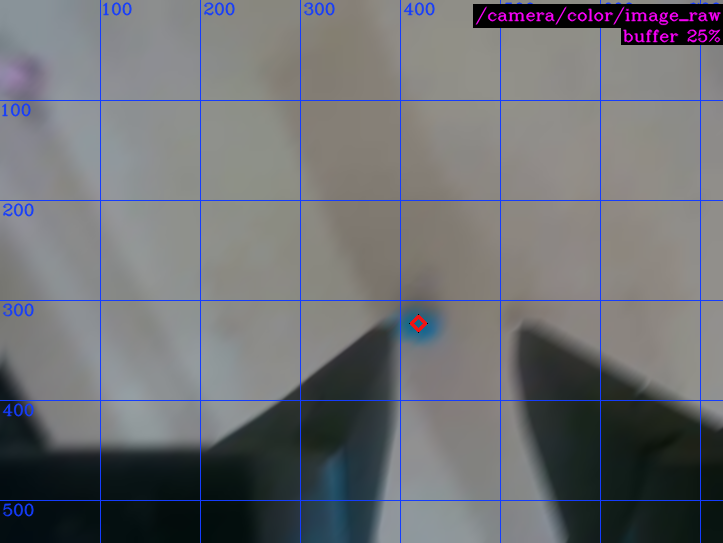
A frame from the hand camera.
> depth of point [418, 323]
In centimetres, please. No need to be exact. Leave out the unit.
19
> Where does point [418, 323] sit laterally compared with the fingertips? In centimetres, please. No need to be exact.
1 left
